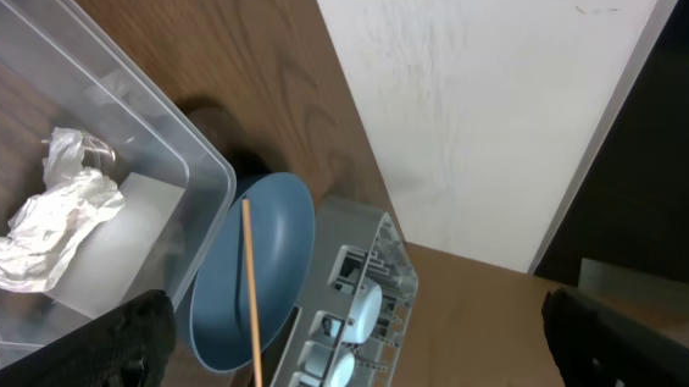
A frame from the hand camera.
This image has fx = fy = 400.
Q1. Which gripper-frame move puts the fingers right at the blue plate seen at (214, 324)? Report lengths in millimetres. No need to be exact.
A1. left by 147mm, then down by 252mm, then forward by 224mm

